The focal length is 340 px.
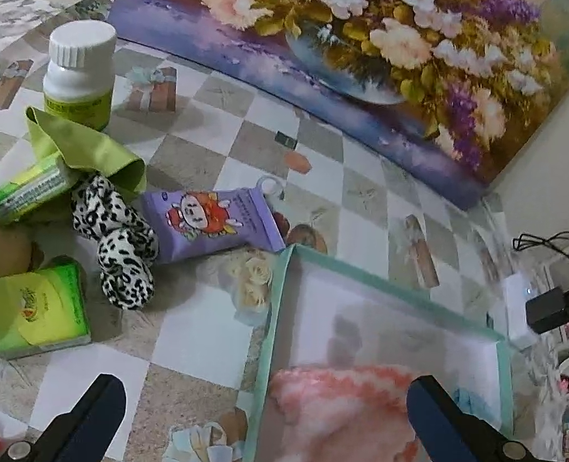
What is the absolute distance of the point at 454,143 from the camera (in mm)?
433

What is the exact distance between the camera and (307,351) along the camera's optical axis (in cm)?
23.8

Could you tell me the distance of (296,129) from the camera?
0.389 meters

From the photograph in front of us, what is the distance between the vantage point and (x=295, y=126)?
1.287 feet

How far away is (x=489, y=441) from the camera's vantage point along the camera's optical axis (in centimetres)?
6.4

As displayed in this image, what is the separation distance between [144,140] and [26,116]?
125 millimetres

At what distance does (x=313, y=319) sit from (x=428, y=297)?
15.6 cm

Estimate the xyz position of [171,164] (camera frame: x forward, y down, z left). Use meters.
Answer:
(0.282, -0.060, 0.097)

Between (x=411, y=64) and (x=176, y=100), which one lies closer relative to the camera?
(x=176, y=100)

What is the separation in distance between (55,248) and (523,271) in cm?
69.3

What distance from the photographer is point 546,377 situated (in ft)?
1.336

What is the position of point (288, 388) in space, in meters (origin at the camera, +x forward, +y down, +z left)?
(0.198, 0.098, -0.003)

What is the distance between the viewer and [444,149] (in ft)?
1.444

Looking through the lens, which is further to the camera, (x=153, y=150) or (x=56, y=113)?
(x=153, y=150)

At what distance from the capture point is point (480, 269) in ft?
1.395

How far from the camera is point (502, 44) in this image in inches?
13.12

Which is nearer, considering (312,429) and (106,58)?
(312,429)

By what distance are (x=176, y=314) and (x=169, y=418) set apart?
2.73 inches

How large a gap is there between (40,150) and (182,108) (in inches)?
6.55

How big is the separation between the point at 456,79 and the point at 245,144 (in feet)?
0.955

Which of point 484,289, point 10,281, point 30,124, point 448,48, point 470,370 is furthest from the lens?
point 484,289

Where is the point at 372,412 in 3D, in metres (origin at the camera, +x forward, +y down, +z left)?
(0.189, 0.113, -0.058)

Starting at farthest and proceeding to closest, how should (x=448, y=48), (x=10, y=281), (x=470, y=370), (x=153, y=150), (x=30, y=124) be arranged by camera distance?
(x=448, y=48), (x=470, y=370), (x=153, y=150), (x=30, y=124), (x=10, y=281)
